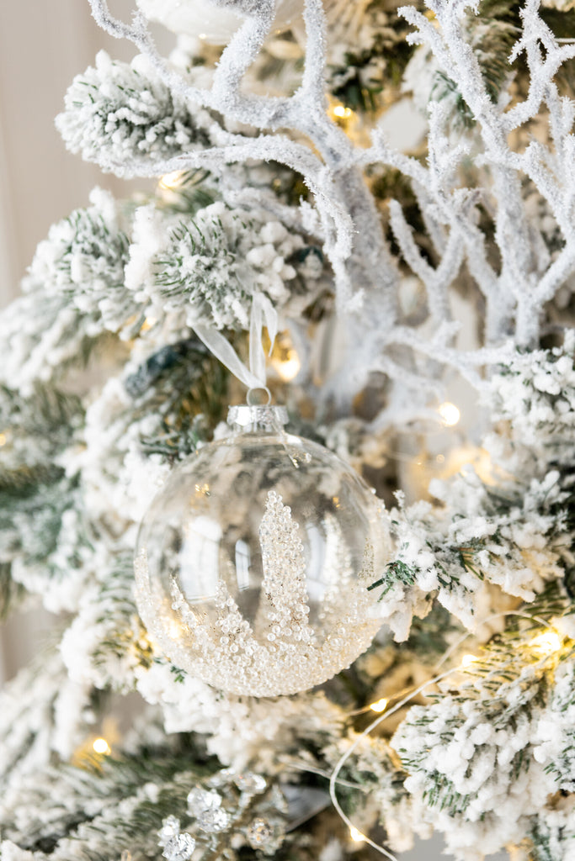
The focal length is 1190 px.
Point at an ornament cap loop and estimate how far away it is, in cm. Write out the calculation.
Pixel: (258, 418)
Opposite edges: (227, 416), (288, 419)
Size in pixels = √((288 - 227)² + (419 - 416)²) = 61 px
True size ≈ 2.0 cm
Depth = focal length × true size / size in pixels = 1190 × 2.0 / 61 = 39.0 cm
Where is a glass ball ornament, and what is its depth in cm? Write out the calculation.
Pixel: (261, 561)
Opposite edges: (253, 694), (268, 408)
Size in pixels = √((268 - 253)² + (694 - 408)²) = 286 px
True size ≈ 9.2 cm
Depth = focal length × true size / size in pixels = 1190 × 9.2 / 286 = 38.3 cm
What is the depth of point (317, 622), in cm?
37.8
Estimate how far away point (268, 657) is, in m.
0.376
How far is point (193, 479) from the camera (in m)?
0.391
